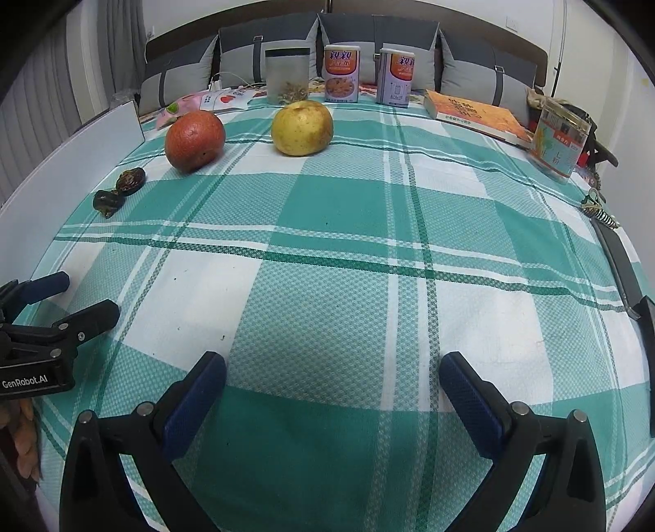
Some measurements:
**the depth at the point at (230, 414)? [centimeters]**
9.4 cm

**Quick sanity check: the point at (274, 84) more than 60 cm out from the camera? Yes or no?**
no

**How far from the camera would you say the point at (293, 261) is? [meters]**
0.146 m

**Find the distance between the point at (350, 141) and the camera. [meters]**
0.254 m

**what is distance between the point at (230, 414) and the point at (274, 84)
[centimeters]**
51.2 cm

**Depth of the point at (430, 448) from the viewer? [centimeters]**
8.4 cm

